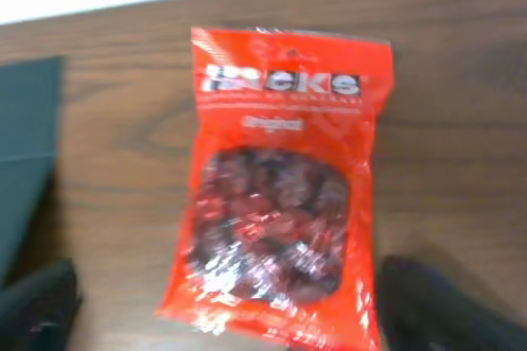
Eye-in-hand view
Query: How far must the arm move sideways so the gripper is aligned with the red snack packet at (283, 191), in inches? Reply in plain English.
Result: 1.2 inches to the right to line up with the red snack packet at (283, 191).
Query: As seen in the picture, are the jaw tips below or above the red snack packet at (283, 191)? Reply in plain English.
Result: In the picture, the jaw tips are below the red snack packet at (283, 191).
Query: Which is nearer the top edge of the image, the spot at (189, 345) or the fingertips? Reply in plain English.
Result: The fingertips are nearer the top of the image than the spot at (189, 345).
